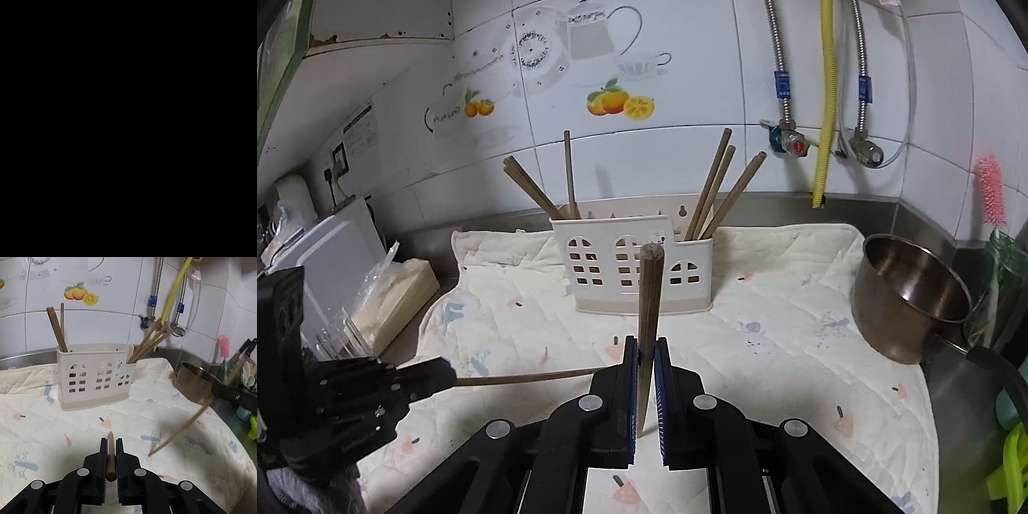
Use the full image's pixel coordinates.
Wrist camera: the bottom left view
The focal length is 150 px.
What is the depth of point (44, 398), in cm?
36.7
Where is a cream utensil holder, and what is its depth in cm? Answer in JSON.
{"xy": [96, 376], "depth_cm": 32.7}
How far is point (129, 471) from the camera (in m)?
0.083
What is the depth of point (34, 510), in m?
0.045
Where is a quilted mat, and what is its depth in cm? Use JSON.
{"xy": [18, 432], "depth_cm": 26.5}
